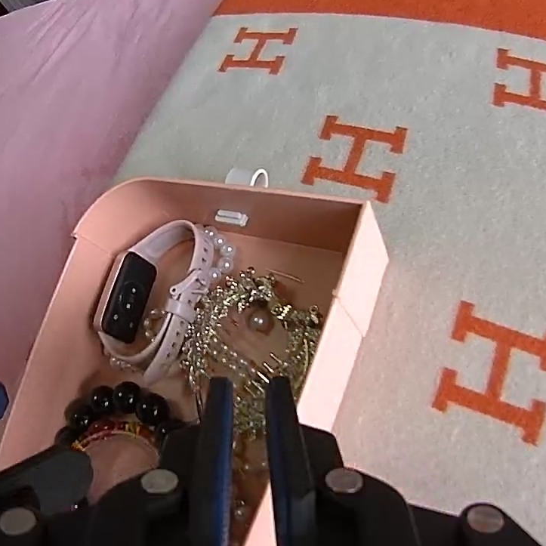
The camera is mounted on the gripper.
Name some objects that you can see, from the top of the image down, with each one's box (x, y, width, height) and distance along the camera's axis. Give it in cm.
- white smart watch: [93, 221, 142, 164], 21.2 cm
- silver hair accessory: [179, 267, 144, 172], 19.7 cm
- black bead bracelet: [54, 381, 132, 68], 20.0 cm

